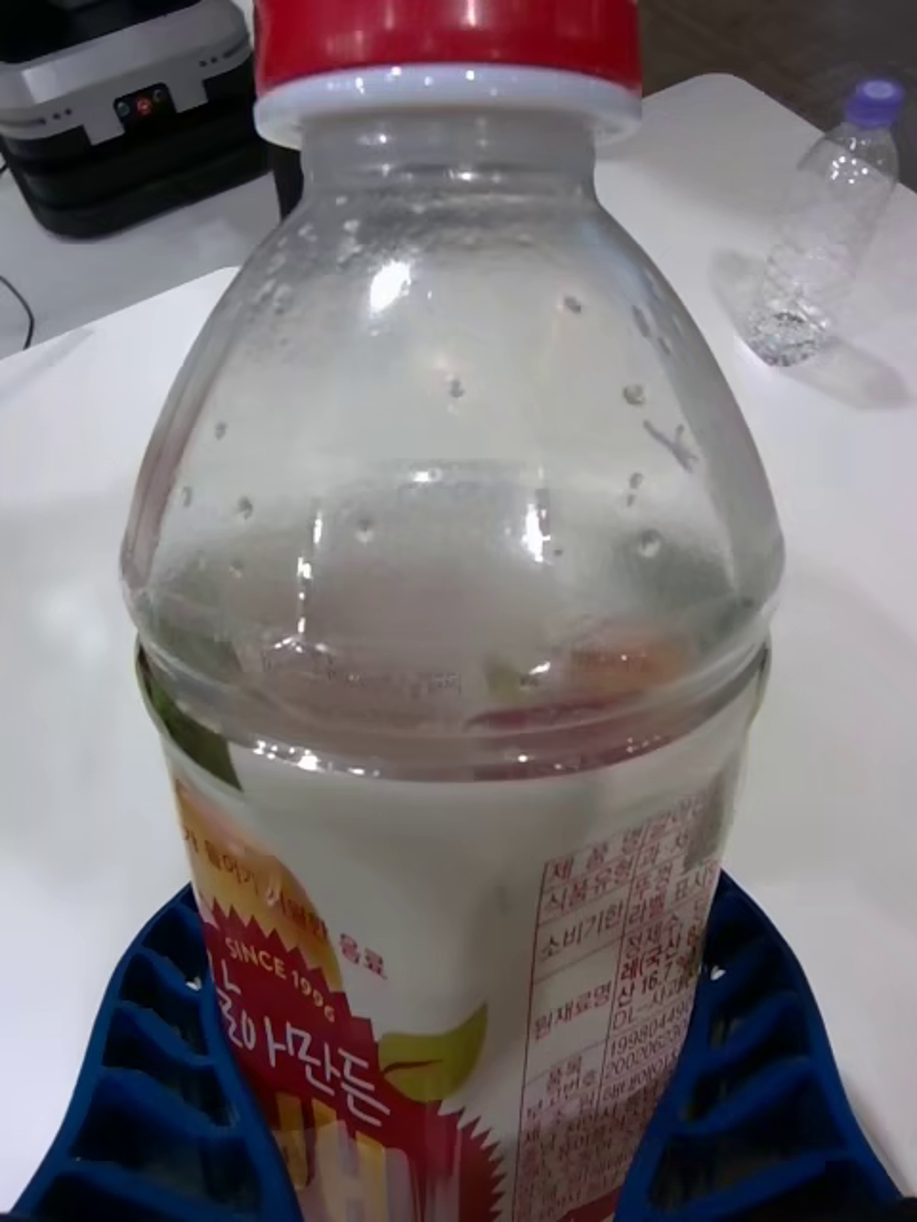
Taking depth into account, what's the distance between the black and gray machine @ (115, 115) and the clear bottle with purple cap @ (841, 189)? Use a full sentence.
The distance of the black and gray machine @ (115, 115) from the clear bottle with purple cap @ (841, 189) is about 202.0 centimetres.
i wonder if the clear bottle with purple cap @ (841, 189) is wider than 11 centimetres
Nope
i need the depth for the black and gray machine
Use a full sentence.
The z-distance from the camera to the black and gray machine is 188.1 centimetres.
